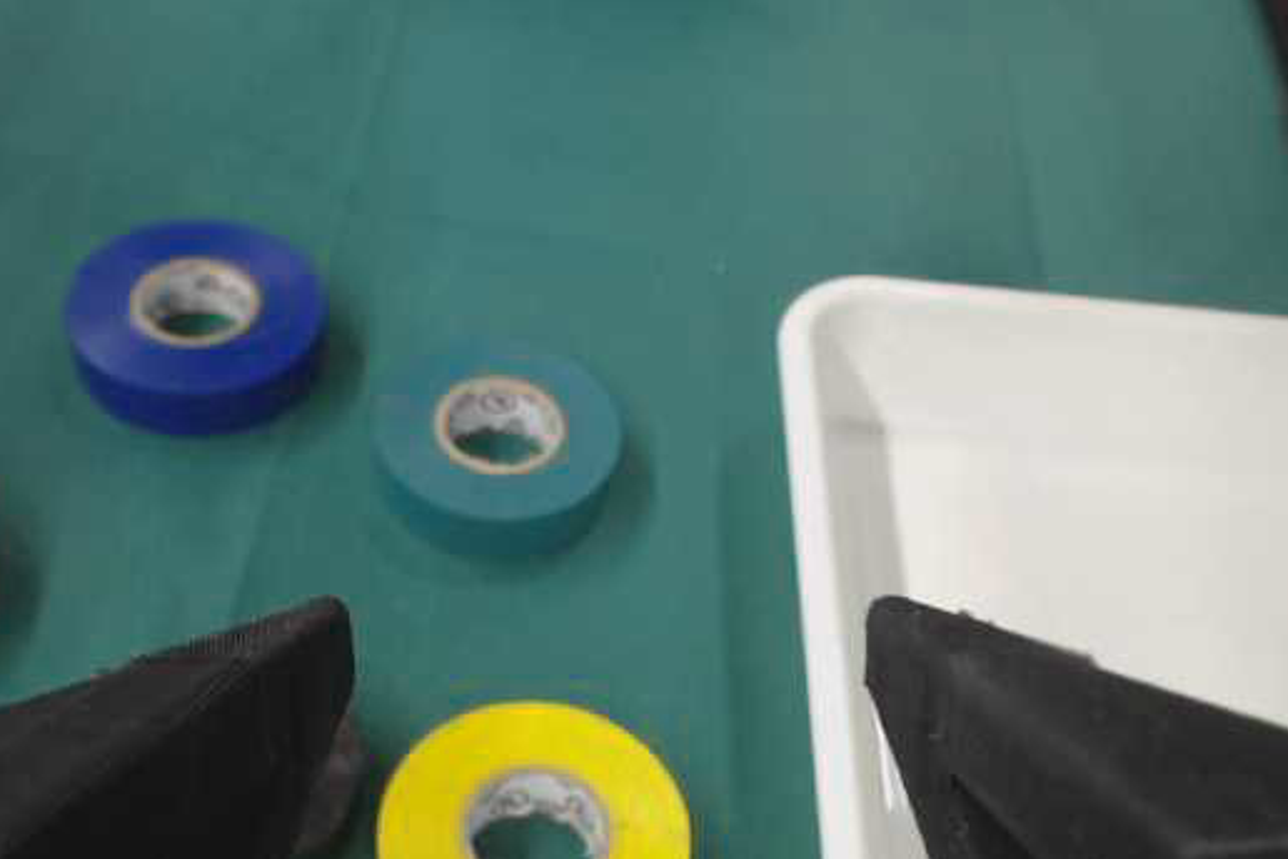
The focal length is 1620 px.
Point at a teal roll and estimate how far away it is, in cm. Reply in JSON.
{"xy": [495, 440], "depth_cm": 47.9}
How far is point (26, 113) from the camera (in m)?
0.543
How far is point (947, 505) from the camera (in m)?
0.493
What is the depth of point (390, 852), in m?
0.375
